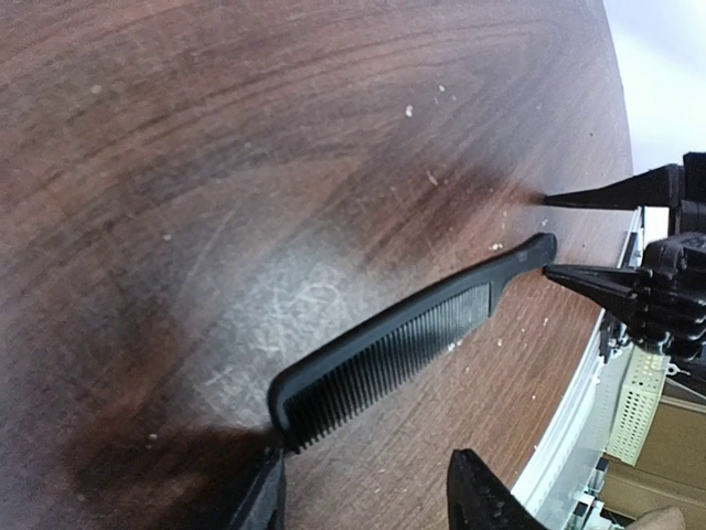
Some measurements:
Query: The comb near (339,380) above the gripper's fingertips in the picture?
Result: Yes.
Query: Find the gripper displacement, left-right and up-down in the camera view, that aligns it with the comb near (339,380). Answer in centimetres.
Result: Left 0.8 cm, up 1.4 cm.
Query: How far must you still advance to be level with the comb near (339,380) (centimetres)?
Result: 2.2 cm.
